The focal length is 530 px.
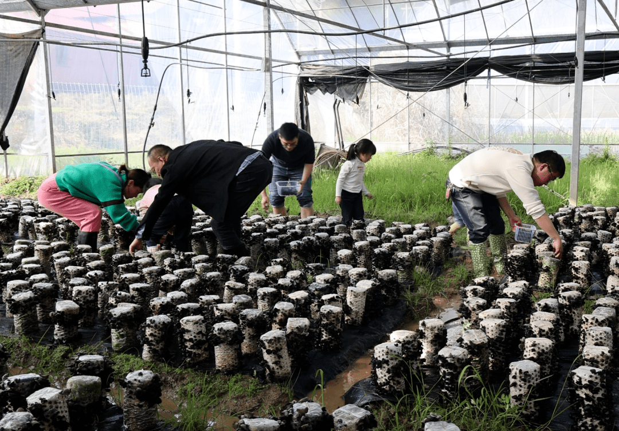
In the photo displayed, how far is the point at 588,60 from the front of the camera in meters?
8.21

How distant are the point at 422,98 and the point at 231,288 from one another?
10965mm

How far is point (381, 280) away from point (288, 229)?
4.35 feet

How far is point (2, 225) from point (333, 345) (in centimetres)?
336

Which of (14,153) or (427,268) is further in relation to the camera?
(14,153)

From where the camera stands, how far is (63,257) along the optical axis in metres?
3.40

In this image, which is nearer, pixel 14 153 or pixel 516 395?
pixel 516 395

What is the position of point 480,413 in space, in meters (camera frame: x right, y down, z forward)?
(0.61, 0.71, 1.91)

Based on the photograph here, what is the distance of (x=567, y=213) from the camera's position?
4.52m

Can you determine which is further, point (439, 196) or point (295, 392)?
point (439, 196)

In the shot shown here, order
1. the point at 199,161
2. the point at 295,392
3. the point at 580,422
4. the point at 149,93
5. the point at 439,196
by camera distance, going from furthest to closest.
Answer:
1. the point at 149,93
2. the point at 439,196
3. the point at 199,161
4. the point at 295,392
5. the point at 580,422

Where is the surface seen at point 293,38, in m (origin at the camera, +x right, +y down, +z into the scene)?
(-0.40, -4.36, 13.02)

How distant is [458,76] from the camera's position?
855cm

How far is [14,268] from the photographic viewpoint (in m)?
3.29

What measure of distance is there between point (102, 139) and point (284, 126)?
218 inches

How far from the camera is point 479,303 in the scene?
8.33ft

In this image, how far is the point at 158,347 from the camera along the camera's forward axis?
2406mm

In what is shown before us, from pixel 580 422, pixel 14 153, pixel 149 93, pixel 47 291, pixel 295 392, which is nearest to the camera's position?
pixel 580 422

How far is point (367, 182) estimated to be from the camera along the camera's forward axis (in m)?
7.18

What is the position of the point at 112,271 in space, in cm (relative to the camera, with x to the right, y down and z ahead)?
(-133, 38, 358)

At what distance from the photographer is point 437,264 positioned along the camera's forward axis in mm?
4016

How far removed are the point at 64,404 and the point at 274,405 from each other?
2.51 feet

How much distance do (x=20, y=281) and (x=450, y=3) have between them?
10.3 m
